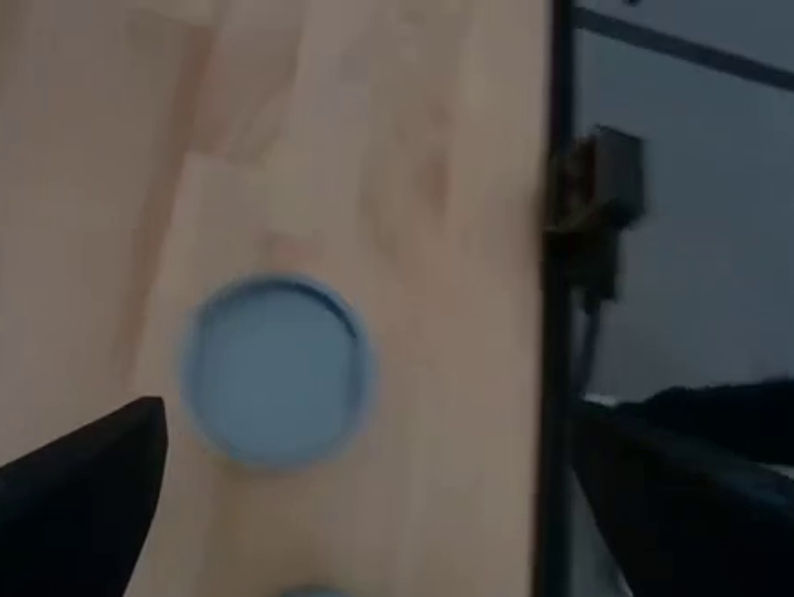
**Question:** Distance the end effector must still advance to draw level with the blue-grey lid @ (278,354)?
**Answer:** 90 mm forward.

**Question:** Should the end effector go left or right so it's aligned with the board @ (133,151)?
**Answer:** Pretty sure it's left.

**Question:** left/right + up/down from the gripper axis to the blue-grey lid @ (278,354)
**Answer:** You'd move 28 mm left and 20 mm down.

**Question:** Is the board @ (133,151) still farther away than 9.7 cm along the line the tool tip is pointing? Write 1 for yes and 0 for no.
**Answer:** 1

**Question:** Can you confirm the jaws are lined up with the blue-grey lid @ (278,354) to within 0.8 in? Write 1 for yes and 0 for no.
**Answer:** 0

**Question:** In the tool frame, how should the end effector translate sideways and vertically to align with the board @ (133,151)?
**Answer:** The gripper should go 108 mm left and 41 mm up.

